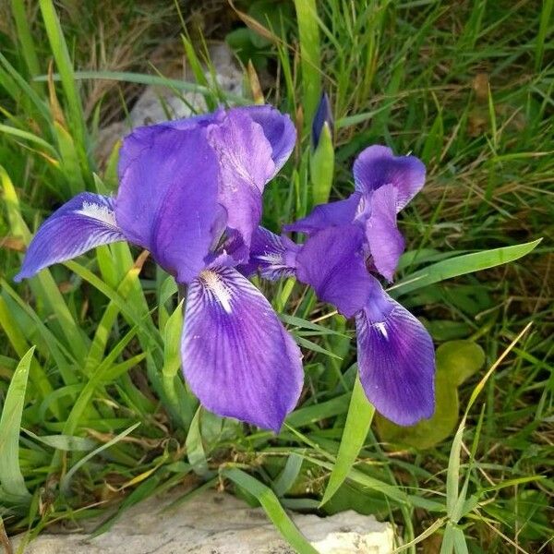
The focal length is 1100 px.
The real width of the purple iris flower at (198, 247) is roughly 9 cm.
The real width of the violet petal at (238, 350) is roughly 3 cm.
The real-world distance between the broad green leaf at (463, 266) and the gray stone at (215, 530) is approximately 12 cm.
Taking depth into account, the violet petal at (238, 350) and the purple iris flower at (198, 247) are 3 cm apart.
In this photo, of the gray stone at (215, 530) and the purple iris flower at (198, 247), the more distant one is the gray stone.
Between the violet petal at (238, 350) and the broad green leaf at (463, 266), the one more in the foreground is the violet petal.
